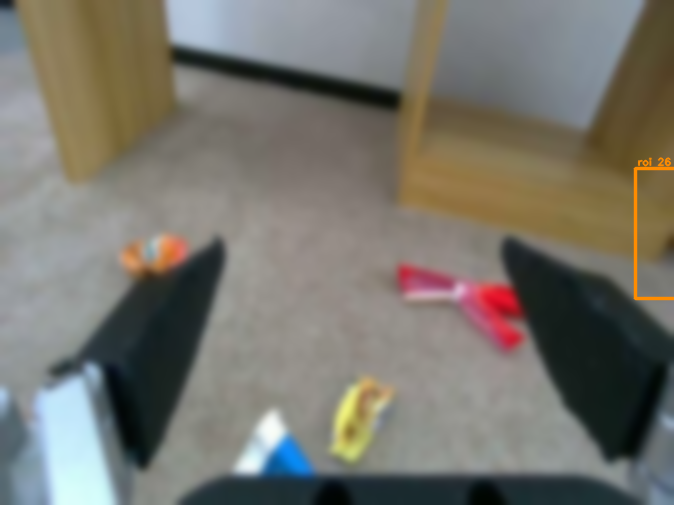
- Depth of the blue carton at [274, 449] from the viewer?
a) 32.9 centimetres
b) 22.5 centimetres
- a
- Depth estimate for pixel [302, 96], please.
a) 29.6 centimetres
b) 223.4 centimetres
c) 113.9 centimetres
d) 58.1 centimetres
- c
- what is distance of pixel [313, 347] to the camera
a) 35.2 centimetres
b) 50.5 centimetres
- b
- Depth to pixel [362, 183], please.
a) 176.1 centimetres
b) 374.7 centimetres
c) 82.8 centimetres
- c
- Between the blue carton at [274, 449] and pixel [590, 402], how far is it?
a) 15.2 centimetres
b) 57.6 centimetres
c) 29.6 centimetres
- c
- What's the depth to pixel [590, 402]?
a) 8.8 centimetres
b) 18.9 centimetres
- a
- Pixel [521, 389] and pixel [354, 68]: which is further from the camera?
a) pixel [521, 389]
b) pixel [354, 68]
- b
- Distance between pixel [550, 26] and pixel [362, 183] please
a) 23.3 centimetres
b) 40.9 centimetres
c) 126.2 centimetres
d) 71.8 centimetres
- d
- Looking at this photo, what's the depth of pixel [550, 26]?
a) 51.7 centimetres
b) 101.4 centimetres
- b
